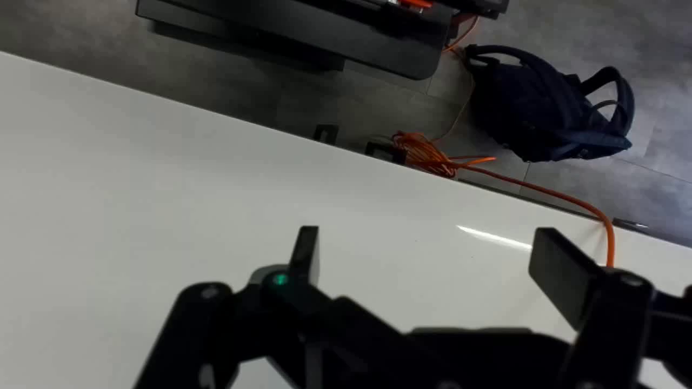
<question>Compute the depth of the bare counter at pixel (x=162, y=188) in camera coordinates.
(a) 84.2 centimeters
(b) 40.8 centimeters</question>
<answer>(b)</answer>
<question>Please report the distance between the lens and the spot at pixel (x=15, y=360).
(a) 24.3 centimeters
(b) 41.5 centimeters</question>
<answer>(b)</answer>
<question>need distance the bare counter at pixel (x=162, y=188) to the spot at pixel (x=211, y=369)
(a) 59.1 centimeters
(b) 36.4 centimeters</question>
<answer>(b)</answer>
<question>Could you estimate how far the spot at pixel (x=583, y=181) is from the camera?
(a) 145.2 centimeters
(b) 71.9 centimeters</question>
<answer>(a)</answer>
<question>So how much further back is the spot at pixel (x=139, y=210) than the spot at pixel (x=211, y=369), then?
(a) 17.2 centimeters
(b) 32.3 centimeters
(c) 9.2 centimeters</question>
<answer>(b)</answer>
<question>what depth is the spot at pixel (x=206, y=272) at
(a) 15.7 centimeters
(b) 9.5 centimeters
(c) 26.1 centimeters
(d) 43.2 centimeters</question>
<answer>(d)</answer>
<question>distance from camera to the spot at pixel (x=383, y=191)?
(a) 196.4 centimeters
(b) 45.0 centimeters
(c) 94.1 centimeters</question>
<answer>(b)</answer>
<question>Where along the depth axis is the spot at pixel (x=252, y=134), counting from the camera?
(a) 41.4 centimeters
(b) 6.9 centimeters
(c) 22.8 centimeters
(d) 12.5 centimeters</question>
<answer>(a)</answer>
